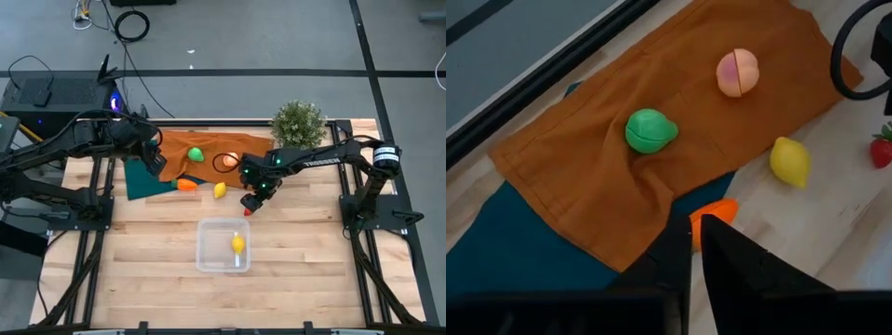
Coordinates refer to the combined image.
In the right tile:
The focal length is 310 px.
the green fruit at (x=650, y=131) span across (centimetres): 5.2
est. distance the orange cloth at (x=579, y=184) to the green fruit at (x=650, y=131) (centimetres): 10.2
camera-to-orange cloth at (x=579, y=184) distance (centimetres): 35.7
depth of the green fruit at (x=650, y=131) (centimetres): 34.2
